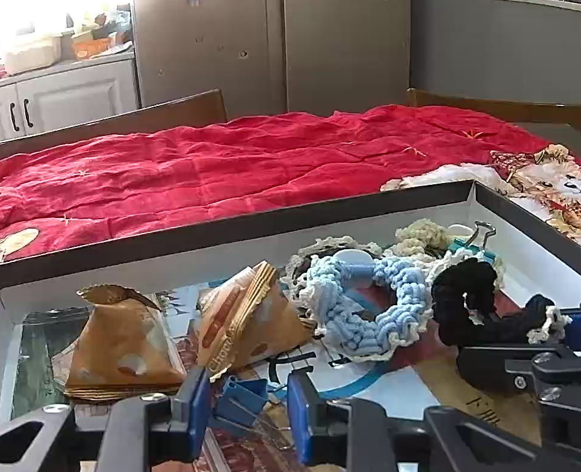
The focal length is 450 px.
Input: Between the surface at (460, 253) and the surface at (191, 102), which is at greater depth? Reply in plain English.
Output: The surface at (191, 102) is deeper.
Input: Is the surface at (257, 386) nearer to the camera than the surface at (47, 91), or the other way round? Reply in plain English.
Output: Pretty sure it's the surface at (257, 386).
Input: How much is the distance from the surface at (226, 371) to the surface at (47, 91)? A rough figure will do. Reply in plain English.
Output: 1629 mm or so.
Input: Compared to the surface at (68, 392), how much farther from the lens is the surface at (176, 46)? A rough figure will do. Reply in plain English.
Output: 1033 mm more distance.
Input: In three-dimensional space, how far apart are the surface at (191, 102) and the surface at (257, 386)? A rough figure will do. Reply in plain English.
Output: Somewhere around 604 mm.
